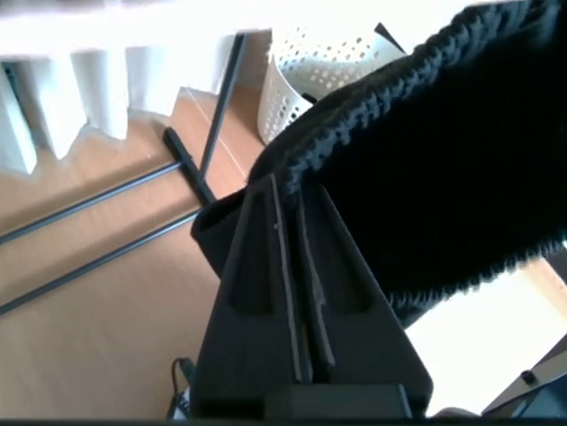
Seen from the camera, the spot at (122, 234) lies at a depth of 1.04m.
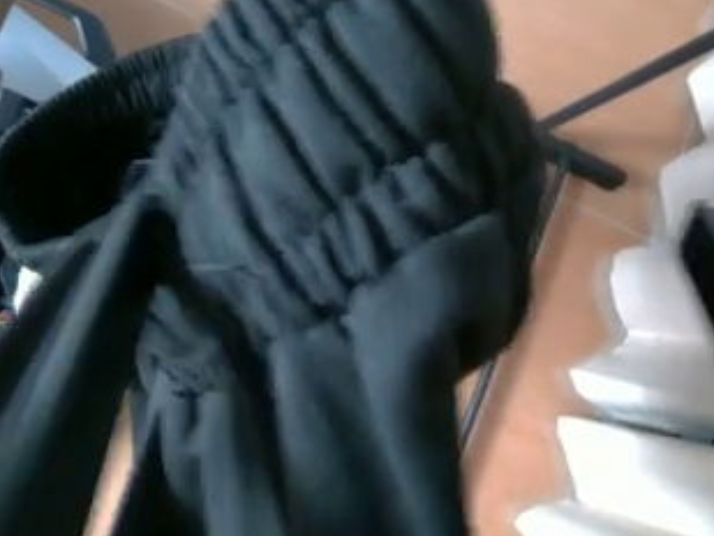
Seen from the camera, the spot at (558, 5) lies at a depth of 1.25m.
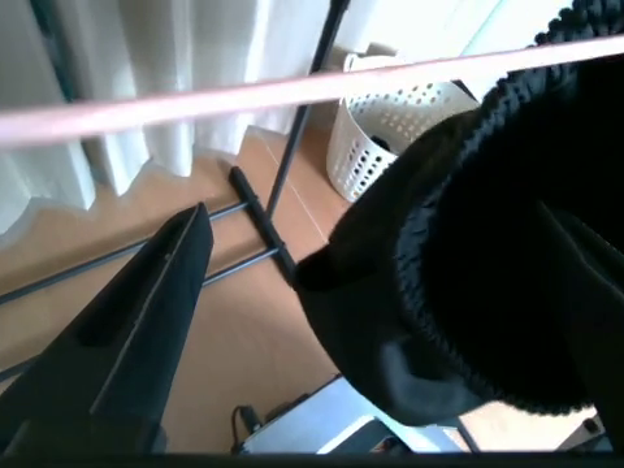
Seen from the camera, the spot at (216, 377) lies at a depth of 0.99m.
